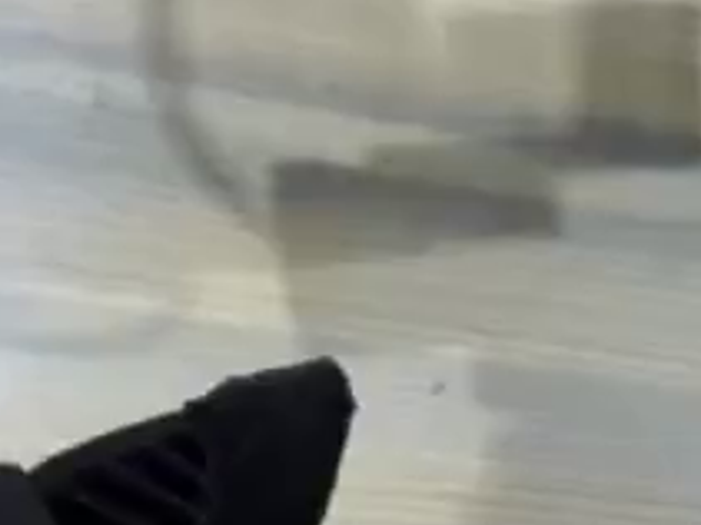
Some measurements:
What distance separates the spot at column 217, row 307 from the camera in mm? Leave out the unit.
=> 308
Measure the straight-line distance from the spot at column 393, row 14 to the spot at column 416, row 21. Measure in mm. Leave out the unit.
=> 5
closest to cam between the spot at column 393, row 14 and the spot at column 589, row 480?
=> spot at column 393, row 14
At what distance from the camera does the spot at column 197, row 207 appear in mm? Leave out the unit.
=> 298
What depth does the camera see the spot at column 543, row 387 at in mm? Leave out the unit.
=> 312
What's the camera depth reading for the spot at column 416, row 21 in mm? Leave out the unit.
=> 278
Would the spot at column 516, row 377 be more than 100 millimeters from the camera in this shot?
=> yes
